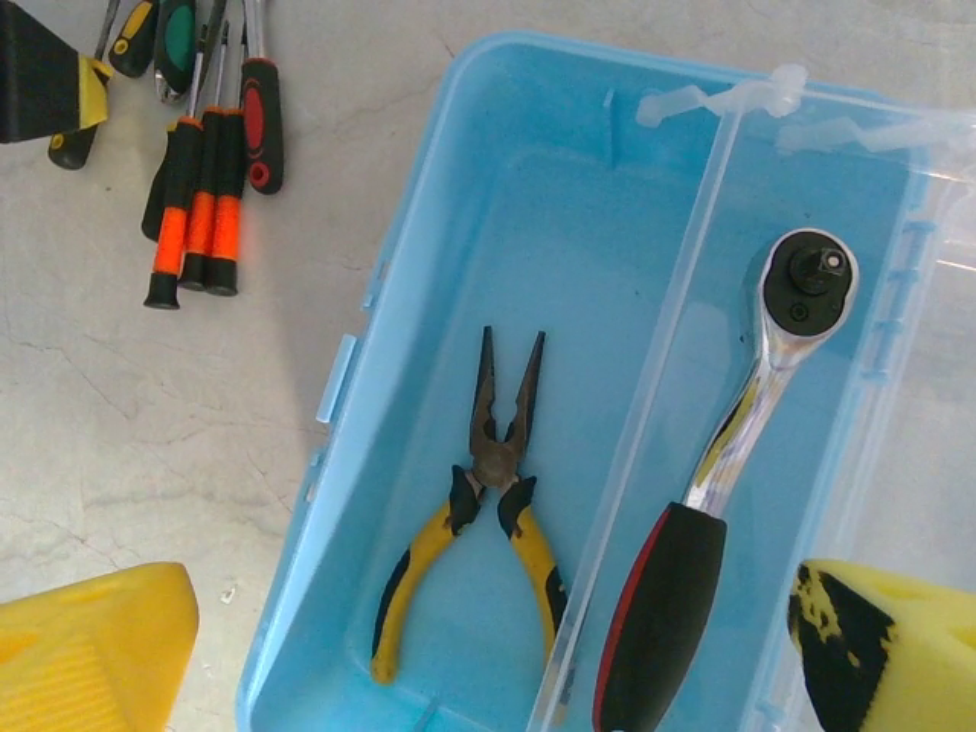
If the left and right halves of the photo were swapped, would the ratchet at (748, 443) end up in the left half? Yes.
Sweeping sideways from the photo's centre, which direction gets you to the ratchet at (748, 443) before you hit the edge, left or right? Right.
